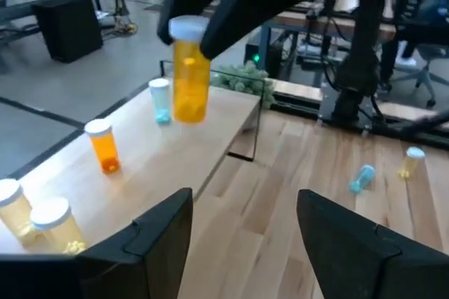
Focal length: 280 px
**Which way should a wrist camera swing, right or left, to re-center its view from the white cap @ (x=0, y=194) to the orange-yellow medicine bottle @ (x=186, y=25)? Return JSON.**
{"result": "right"}

**If you walked around to the far side and faced the camera, would the orange-yellow medicine bottle @ (x=186, y=25) be on your right or left relative to the white cap @ (x=0, y=194)? Return JSON.**
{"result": "left"}

**A time-of-flight sensor at the camera times light round trips. Which gives the longer round trip: the white cap @ (x=0, y=194) or the orange-yellow medicine bottle @ (x=186, y=25)? Return JSON.**
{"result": "the white cap"}

